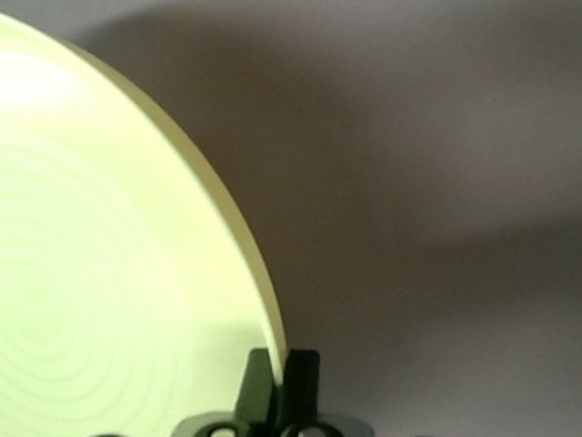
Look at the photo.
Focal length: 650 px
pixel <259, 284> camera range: 15.0 cm.
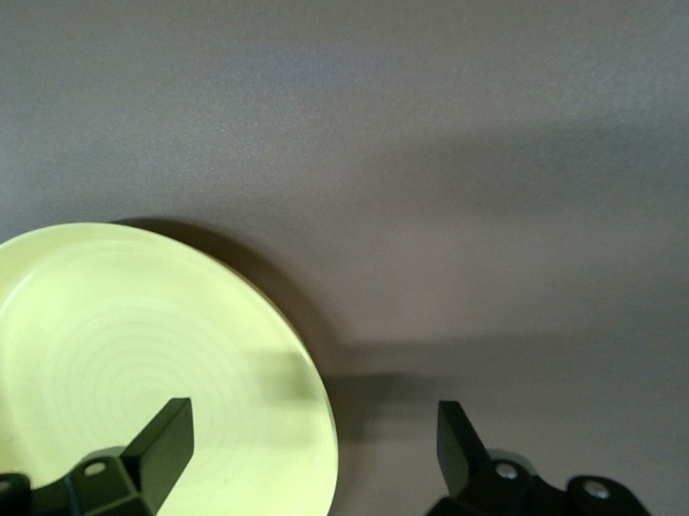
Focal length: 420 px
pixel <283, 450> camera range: 18.2 cm.
